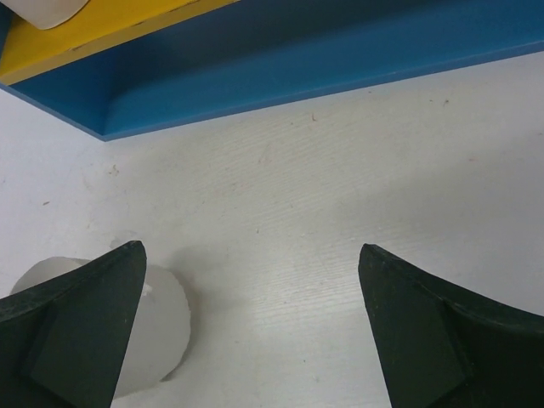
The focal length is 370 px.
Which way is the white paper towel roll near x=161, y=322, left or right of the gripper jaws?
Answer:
Left
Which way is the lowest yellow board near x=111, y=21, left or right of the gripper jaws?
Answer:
Left
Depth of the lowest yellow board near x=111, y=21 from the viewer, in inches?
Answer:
11.2 inches
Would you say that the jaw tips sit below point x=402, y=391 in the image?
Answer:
No
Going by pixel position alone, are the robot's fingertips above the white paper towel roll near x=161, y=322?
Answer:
Yes
